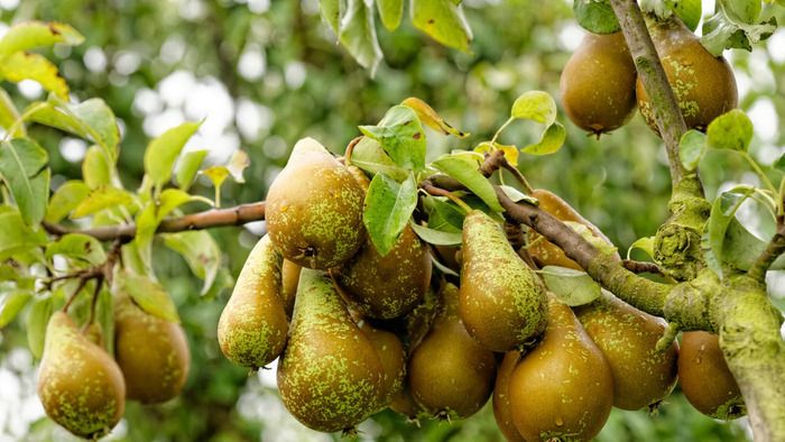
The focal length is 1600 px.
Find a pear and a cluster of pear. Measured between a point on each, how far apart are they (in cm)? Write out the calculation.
Pear: at (328, 361), depth ≈ 105.8 cm
Cluster of pear: at (433, 332), depth ≈ 112.5 cm
Gap in the image plane ≈ 7.3 cm
Depth gap = 112.5 - 105.8 = 6.7 cm
Total distance = sqrt(gap in the image plane^2 + depth gap^2) = sqrt(7.3^2 + 6.7^2) = 9.9 cm
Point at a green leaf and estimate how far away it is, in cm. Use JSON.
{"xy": [388, 210], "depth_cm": 103.8}
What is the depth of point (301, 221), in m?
1.051
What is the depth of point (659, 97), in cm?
103.4
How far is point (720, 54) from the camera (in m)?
1.106
